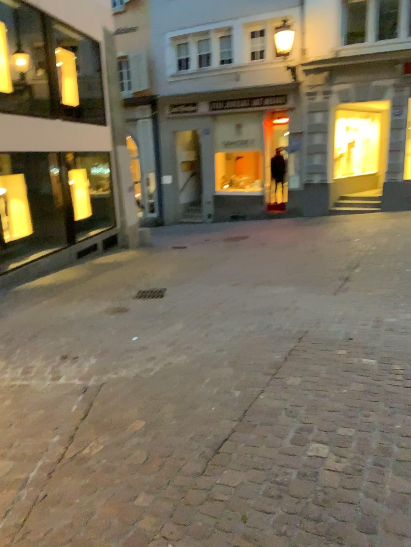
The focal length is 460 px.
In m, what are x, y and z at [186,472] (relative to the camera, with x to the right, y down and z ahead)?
(-0.09, 0.97, 2.16)

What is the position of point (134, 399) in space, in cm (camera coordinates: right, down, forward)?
(-46, 87, 298)

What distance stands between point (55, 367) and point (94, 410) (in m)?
0.90

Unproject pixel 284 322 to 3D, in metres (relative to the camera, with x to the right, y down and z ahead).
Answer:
(0.74, 0.51, 4.18)

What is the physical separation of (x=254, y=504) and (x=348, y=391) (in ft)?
3.65

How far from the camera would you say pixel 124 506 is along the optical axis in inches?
78.2

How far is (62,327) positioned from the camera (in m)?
4.67

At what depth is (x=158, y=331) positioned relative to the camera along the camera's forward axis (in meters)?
4.36

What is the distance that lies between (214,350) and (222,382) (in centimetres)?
63

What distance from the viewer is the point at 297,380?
2980 mm

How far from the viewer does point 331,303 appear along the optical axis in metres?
4.59

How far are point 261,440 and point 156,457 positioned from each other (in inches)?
21.4

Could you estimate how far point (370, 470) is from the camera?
1999 mm

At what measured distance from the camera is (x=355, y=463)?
2055 millimetres

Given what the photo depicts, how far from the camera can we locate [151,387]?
10.3ft

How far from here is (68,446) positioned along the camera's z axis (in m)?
2.49

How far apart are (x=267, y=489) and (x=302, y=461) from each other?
25cm
